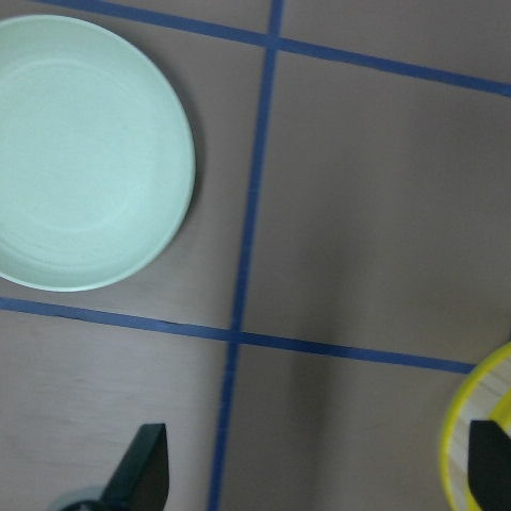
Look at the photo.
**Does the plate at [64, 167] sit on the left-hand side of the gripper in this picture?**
yep

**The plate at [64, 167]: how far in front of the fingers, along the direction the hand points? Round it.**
That'd be 28 cm.

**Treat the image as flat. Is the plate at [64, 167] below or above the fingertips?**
The plate at [64, 167] appears above the fingertips in the image.

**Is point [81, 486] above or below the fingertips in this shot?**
Point [81, 486] appears below the fingertips in the shot.

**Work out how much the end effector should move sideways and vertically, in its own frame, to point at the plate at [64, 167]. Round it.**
It's 20 cm left and 10 cm up in the gripper's frame.

